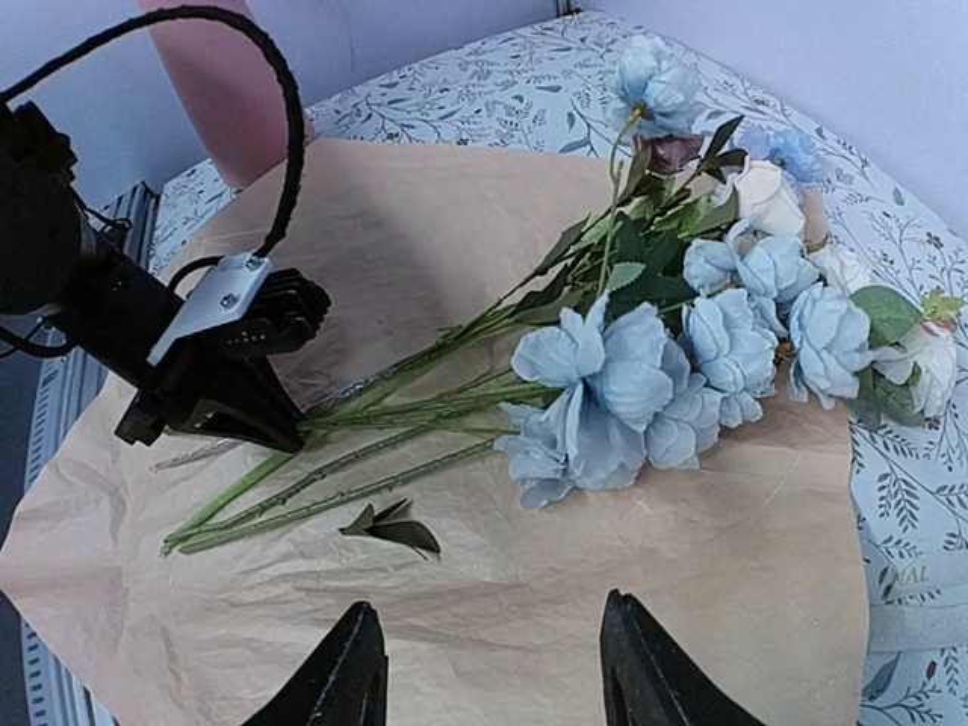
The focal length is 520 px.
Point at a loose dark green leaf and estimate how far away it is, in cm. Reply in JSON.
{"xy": [392, 527], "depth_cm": 26.5}
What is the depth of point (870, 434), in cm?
24.3
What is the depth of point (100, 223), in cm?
58.9
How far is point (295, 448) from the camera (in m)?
0.29
